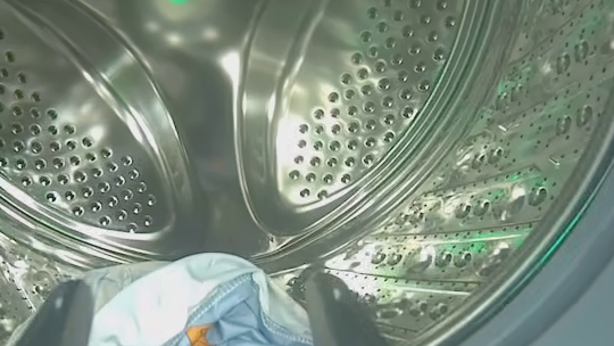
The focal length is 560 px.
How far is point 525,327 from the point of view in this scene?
0.20 metres

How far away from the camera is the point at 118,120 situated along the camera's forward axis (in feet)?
1.48

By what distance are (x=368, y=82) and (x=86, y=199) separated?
0.26m

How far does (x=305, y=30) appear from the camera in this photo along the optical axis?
0.46m

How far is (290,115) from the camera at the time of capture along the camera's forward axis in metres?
0.48

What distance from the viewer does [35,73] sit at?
16.89 inches

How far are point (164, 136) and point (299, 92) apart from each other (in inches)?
4.62

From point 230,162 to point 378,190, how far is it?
0.14 m

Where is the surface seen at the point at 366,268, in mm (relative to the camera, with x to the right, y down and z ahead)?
(49, 79, 467)

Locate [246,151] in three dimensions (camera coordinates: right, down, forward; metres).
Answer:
(-0.051, -0.017, 0.478)

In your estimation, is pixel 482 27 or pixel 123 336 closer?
pixel 123 336

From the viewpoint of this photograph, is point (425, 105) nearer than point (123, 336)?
No

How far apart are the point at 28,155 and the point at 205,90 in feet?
0.53

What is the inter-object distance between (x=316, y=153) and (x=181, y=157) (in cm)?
11.7

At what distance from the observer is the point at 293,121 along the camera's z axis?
1.575ft

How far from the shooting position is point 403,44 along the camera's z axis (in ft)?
1.56

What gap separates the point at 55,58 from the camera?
16.89 inches

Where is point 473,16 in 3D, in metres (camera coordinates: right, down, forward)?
(0.125, -0.118, 0.464)

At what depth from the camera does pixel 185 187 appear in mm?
479

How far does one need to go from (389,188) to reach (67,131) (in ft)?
0.93
